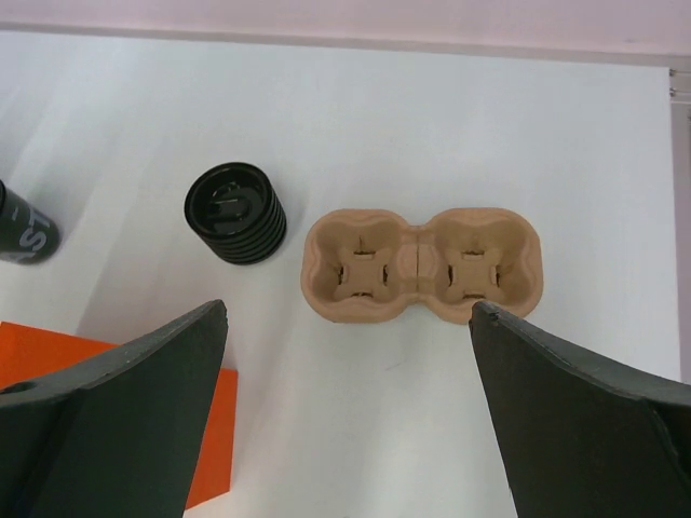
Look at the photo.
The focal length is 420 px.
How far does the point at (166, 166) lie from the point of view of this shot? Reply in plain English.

21 in or so.

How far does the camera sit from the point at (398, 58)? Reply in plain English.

About 22 in from the camera.

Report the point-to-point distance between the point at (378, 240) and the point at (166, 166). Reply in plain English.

12 in or so.

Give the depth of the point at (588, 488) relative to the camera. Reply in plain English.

3 in, roughly.

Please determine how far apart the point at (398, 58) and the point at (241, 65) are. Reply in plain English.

I get 9 in.

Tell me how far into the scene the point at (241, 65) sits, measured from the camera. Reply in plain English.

23 in from the camera.

